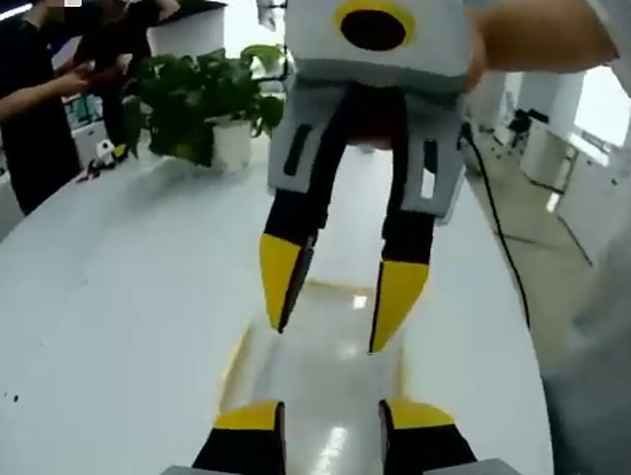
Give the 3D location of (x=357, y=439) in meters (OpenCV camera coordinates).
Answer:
(0.031, 0.158, 0.181)

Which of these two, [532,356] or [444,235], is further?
[444,235]

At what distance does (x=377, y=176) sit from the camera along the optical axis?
22.44 inches

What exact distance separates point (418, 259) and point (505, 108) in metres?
4.834

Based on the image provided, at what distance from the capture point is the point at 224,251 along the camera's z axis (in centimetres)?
37.1

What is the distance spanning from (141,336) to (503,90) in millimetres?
5124

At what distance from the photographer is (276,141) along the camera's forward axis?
0.438 feet

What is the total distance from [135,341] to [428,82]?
0.336 m

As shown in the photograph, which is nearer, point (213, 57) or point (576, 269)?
point (213, 57)

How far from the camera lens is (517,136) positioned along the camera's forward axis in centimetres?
313.1

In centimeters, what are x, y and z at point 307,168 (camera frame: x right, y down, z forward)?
(-0.4, -3.2, 13.1)

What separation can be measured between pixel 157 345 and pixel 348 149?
614mm

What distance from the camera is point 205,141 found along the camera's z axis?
49.6 centimetres

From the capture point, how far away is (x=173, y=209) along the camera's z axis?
468mm

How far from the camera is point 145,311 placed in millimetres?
284

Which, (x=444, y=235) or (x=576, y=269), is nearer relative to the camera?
(x=444, y=235)

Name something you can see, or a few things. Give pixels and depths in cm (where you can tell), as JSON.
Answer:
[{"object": "clear container", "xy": [328, 403]}, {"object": "white table", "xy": [97, 310], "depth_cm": 28.0}]

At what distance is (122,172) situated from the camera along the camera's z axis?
66.1cm
